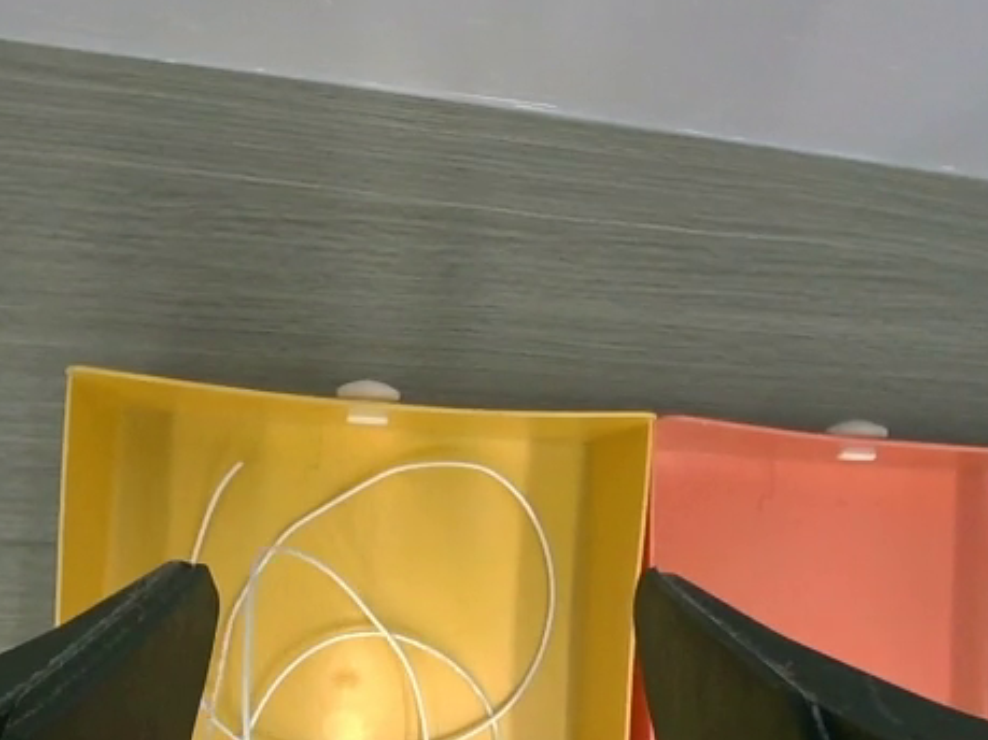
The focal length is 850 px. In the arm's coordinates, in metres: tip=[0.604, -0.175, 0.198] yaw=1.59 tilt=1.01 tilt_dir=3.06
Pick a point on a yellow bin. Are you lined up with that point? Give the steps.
Yellow bin: pixel (399, 616)
Going straight down, the gripper lands at: (352, 585)
Gap right in the image ≈ 0.018 m
Gap up in the image ≈ -0.011 m
Image right, in the arm's axes = (cos(yaw), sin(yaw)) = (cos(1.59), sin(1.59)) = (-0.019, 1.000)
Image up, in the arm's axes = (-sin(yaw), cos(yaw)) = (-1.000, -0.019)
Move = gap right × image right + gap up × image up = 0.018 × (-0.019, 1.000) + (-0.011) × (-1.000, -0.019) = (0.011, 0.018) m
Goal = tip + move = (0.604, -0.175) + (0.011, 0.018) = (0.615, -0.157) m
Distance to move = √(0.011² + 0.018²) = 0.021 m
Lined up (within 0.02 m)? 0.021 ≥ 0.02, so no
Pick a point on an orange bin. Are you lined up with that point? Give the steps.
Orange bin: pixel (948, 568)
Going straight down, the gripper lands at: (352, 585)
Gap right in the image ≈ 0.251 m
Gap up in the image ≈ 0.006 m
Image right, in the arm's axes = (cos(yaw), sin(yaw)) = (cos(1.59), sin(1.59)) = (-0.019, 1.000)
Image up, in the arm's axes = (-sin(yaw), cos(yaw)) = (-1.000, -0.019)
Move = gap right × image right + gap up × image up = 0.251 × (-0.019, 1.000) + 0.006 × (-1.000, -0.019) = (-0.011, 0.251) m
Goal = tip + move = (0.604, -0.175) + (-0.011, 0.251) = (0.593, 0.076) m
Distance to move = √((-0.011)² + 0.251²) = 0.251 m
Lined up (within 0.02 m)? 0.251 ≥ 0.02, so no
